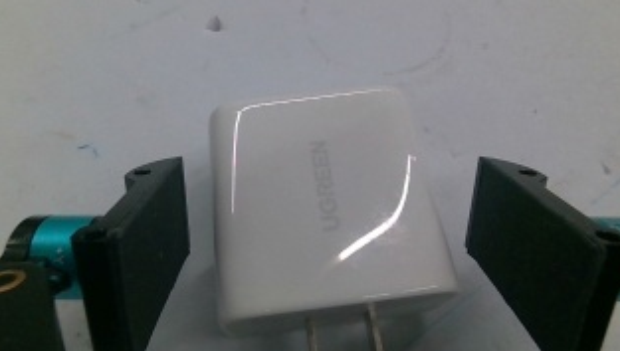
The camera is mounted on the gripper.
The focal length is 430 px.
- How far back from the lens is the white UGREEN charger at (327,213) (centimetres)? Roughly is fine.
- approx. 9 cm
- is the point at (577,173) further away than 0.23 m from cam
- no
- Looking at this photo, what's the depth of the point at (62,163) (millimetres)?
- approx. 120 mm
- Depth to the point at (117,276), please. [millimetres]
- approx. 67 mm
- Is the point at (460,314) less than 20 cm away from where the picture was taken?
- yes
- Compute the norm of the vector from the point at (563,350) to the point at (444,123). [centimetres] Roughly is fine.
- approx. 8 cm
